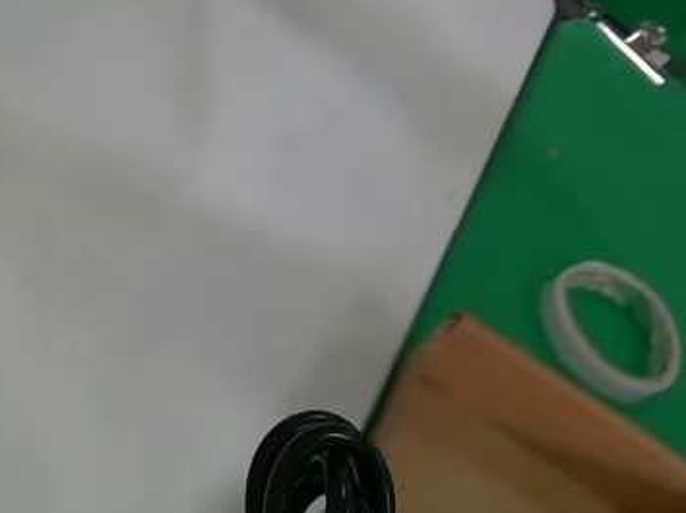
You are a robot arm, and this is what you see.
Input: distance camera the spot at pixel (382, 204)
Answer in centimetres. A rough figure will do.
Output: 46
Input: As seen in the photo, which lies farther from the camera: the spot at pixel (322, 390) or the spot at pixel (648, 237)?
Output: spot at pixel (648, 237)
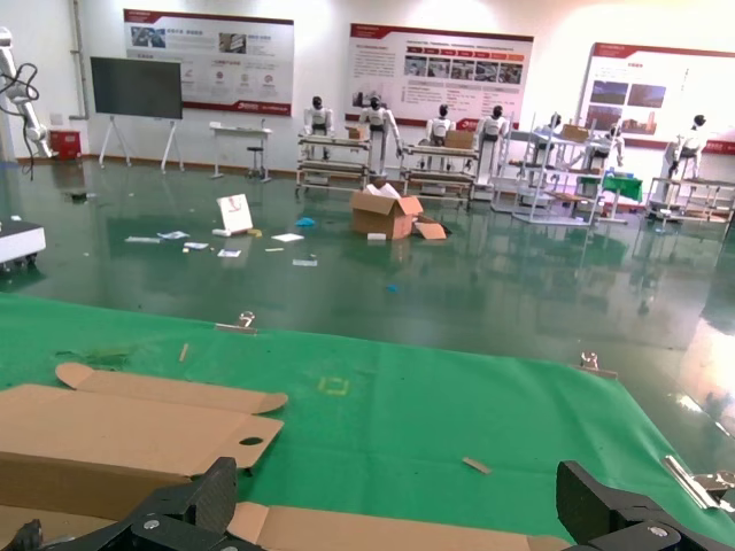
Input: distance camera the spot at pixel (613, 36)
Answer in centimetres. A rough figure will do.
Output: 408
Input: As seen in the photo, which lies farther from the camera: the spot at pixel (362, 471) or the spot at pixel (535, 175)?
Output: spot at pixel (535, 175)
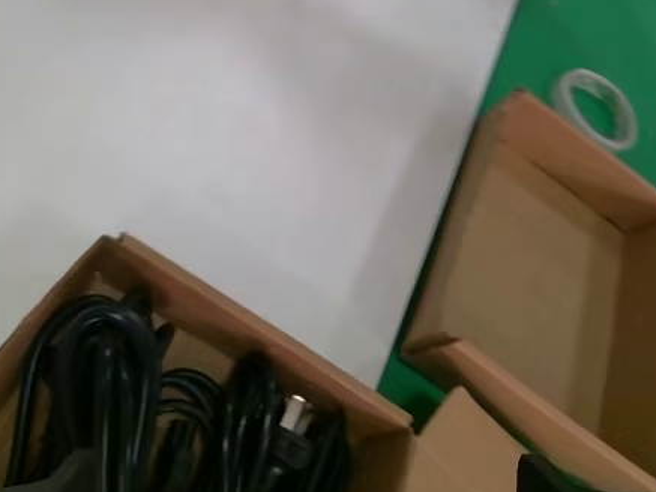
Input: distance camera the spot at pixel (84, 312)
Answer in centimetres. A rough figure will do.
Output: 27
Input: As seen in the photo, which lies farther from the camera: the spot at pixel (466, 41) or the spot at pixel (300, 195)?
Output: spot at pixel (466, 41)
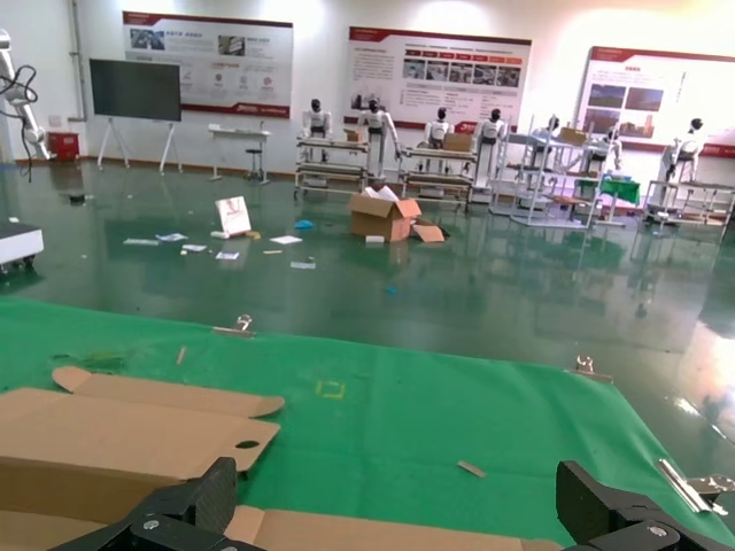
Input: distance camera the spot at pixel (221, 110)
Answer in centimetres. A rough figure will do.
Output: 507
Input: As seen in the photo, which lies farther from the camera: the spot at pixel (339, 35) or the spot at pixel (291, 530)?
Output: spot at pixel (339, 35)
